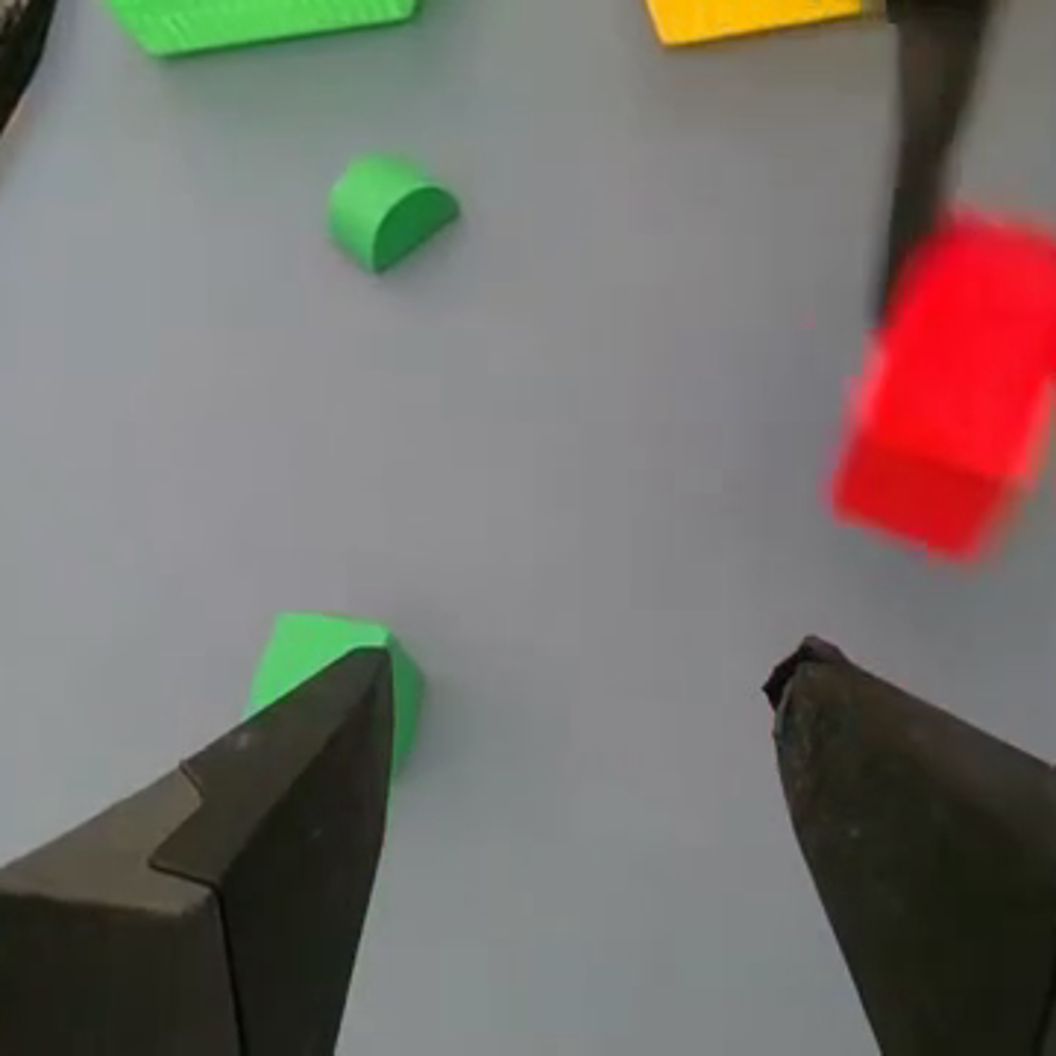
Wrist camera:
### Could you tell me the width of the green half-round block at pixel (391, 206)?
Maybe 36 mm.

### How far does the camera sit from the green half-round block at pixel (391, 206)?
Around 309 mm.

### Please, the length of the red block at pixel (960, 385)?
I'd guess 59 mm.

